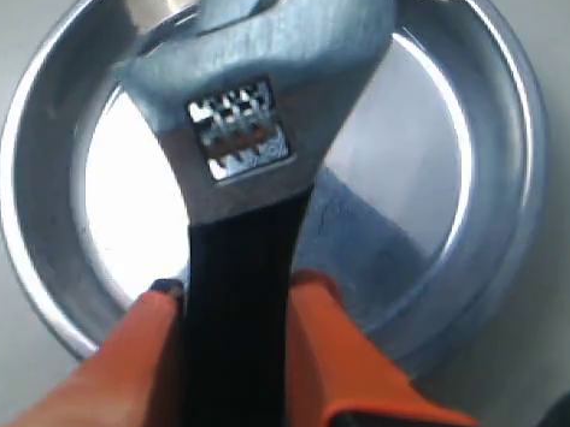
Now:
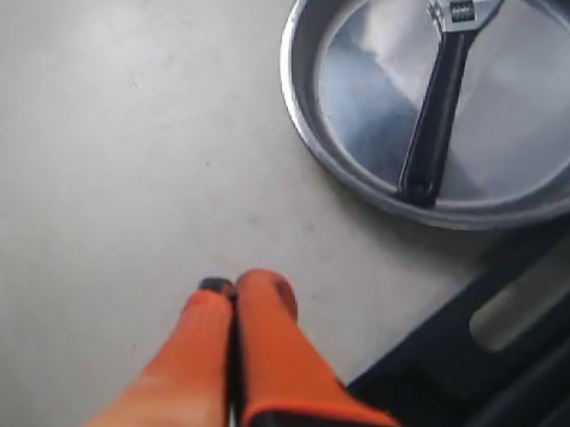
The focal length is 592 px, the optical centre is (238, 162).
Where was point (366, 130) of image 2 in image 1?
hidden
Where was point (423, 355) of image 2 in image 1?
out of view
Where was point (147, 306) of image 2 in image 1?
out of view
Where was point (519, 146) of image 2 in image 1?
hidden
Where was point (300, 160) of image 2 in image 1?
out of view
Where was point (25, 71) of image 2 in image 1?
out of view
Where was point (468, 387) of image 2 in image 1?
out of view
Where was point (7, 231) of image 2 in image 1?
out of view
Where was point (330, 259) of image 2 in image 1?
out of view
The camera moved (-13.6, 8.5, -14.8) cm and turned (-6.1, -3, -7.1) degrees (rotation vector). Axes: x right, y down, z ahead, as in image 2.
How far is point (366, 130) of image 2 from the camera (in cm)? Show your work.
Same point in image 1: hidden, so can't triangulate
Estimated depth ≈ 41.4 cm
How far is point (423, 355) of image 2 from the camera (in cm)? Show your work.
Same point in image 1: out of view, so can't triangulate
Estimated depth ≈ 33.5 cm
